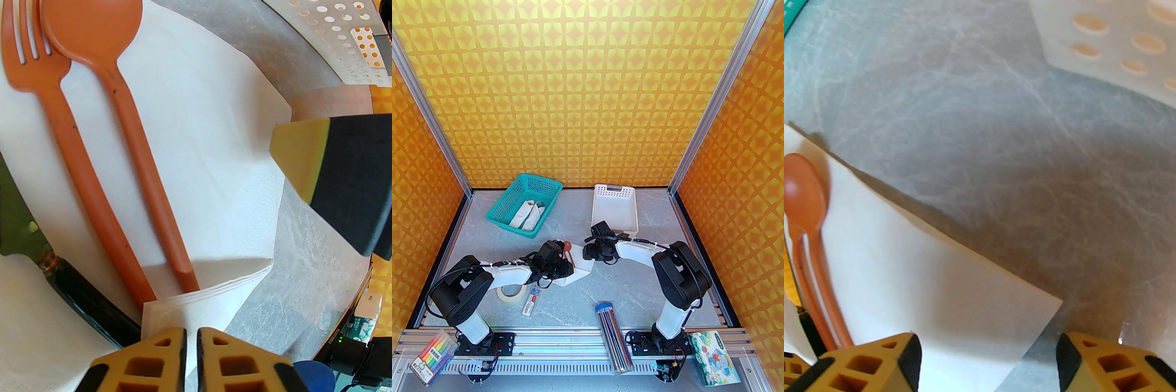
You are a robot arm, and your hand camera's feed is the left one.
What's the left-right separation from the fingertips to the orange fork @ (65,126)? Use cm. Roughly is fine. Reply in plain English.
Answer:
The horizontal offset in the image from the tool tip to the orange fork @ (65,126) is 3 cm left.
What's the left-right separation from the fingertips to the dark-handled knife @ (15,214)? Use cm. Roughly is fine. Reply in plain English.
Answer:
The horizontal offset in the image from the tool tip to the dark-handled knife @ (15,214) is 5 cm left.
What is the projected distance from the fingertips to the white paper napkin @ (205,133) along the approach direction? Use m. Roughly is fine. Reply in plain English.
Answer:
The approach depth from the fingertips to the white paper napkin @ (205,133) is about 0.05 m.
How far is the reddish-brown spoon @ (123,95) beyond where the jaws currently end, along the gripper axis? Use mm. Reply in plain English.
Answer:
Ignoring sideways offset, the reddish-brown spoon @ (123,95) is ahead of the fingertips along the tool axis by 26 mm.
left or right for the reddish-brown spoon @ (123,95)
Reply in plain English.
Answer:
Aligning the TCP with the reddish-brown spoon @ (123,95) requires a shift to the left.
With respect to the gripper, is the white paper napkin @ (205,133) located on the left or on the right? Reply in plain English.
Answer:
Measured against the claw, the white paper napkin @ (205,133) lies right.
